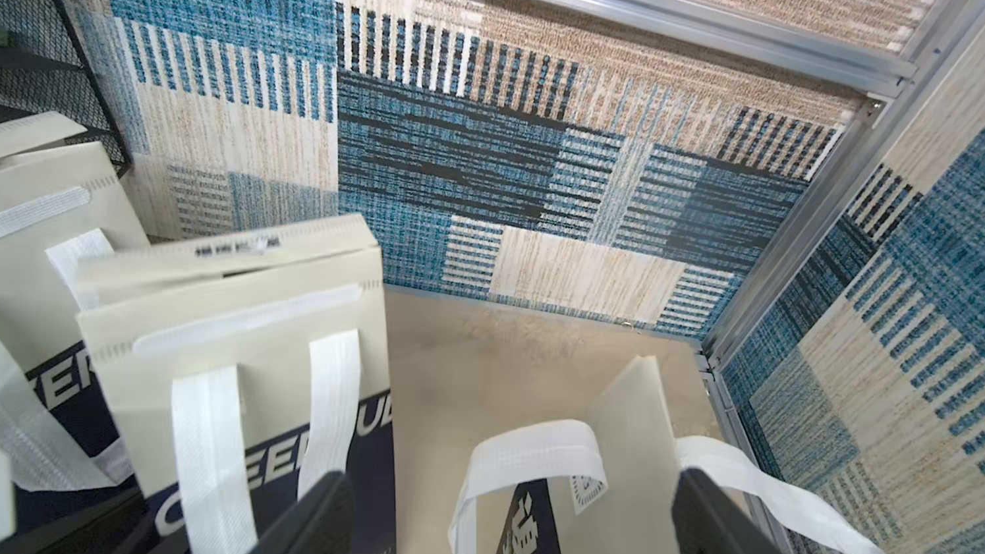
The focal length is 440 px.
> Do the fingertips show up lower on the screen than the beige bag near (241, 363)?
yes
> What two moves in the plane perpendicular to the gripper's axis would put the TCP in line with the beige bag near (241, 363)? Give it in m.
0.122 m left; 0.042 m down
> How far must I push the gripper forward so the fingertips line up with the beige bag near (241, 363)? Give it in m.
about 0.091 m
